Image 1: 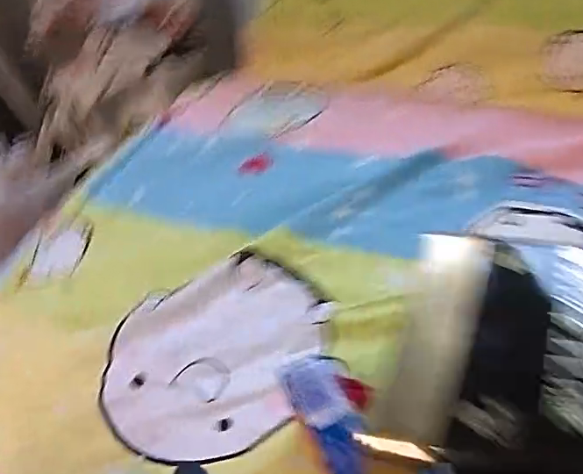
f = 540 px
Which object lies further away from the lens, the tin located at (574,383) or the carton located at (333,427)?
The carton is the more distant one.
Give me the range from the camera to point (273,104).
It's about 53cm away.
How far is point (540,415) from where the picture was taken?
Its depth is about 16cm.
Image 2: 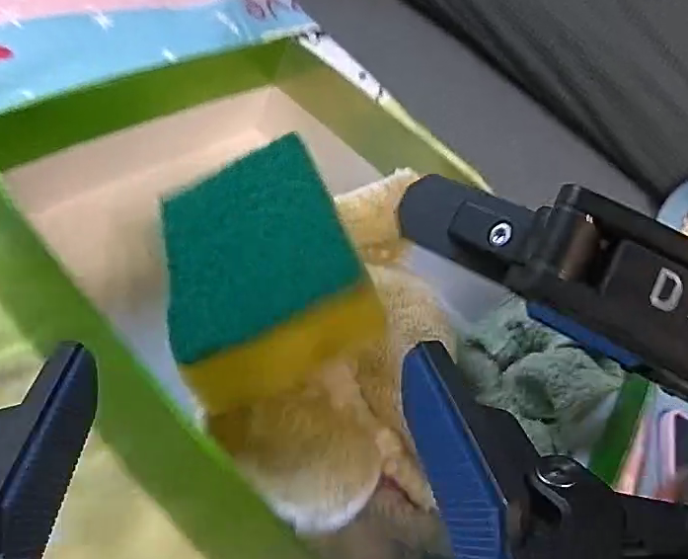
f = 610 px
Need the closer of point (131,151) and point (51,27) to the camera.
The nearer one is point (131,151).
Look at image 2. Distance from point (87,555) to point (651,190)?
Around 60cm.
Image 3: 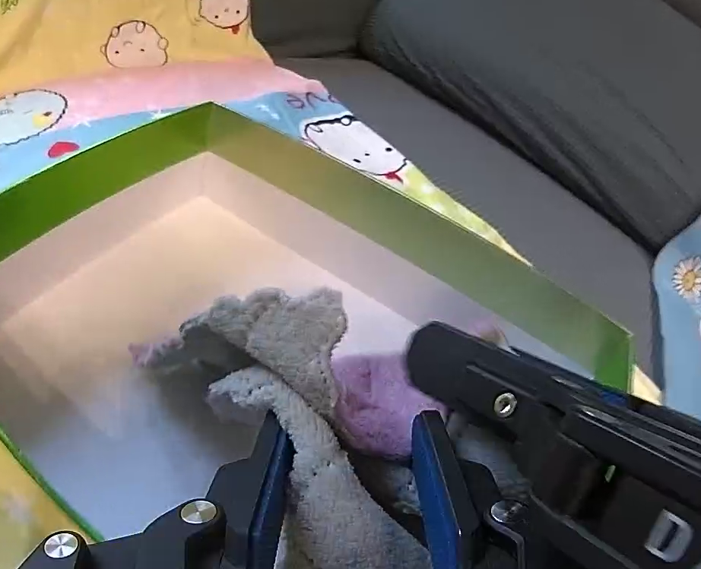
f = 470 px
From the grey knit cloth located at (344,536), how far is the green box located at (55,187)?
Estimated: 18cm.
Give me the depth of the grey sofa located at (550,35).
51cm or so.
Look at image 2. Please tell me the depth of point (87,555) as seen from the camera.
Close to 18cm.
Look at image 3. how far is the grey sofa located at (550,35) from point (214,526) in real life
I'd say 64cm.
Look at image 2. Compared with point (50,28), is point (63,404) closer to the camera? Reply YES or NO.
YES
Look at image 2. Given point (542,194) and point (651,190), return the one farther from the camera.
Point (651,190) is further.
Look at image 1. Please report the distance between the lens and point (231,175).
Point (231,175) sits about 45cm away.
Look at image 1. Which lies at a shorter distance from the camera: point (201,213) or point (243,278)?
Point (243,278), it seems.
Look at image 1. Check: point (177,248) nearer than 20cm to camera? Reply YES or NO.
NO
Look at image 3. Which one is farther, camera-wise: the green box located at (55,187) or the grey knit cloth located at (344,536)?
The green box is the farther one.
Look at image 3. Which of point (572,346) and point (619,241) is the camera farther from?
Probably point (619,241).
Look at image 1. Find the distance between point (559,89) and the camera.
Around 47cm.
